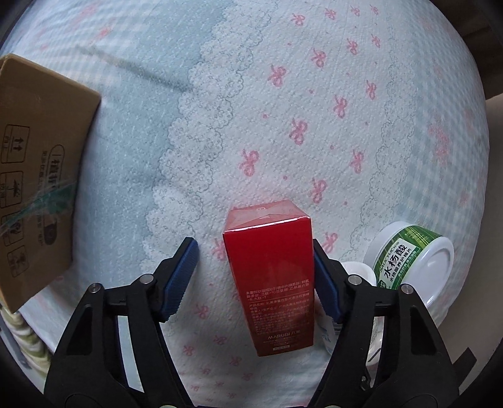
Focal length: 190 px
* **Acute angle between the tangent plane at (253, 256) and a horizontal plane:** 1 degree
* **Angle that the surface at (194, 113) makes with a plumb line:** 90 degrees
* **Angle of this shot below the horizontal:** 79 degrees
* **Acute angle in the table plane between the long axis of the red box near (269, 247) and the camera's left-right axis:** 80 degrees
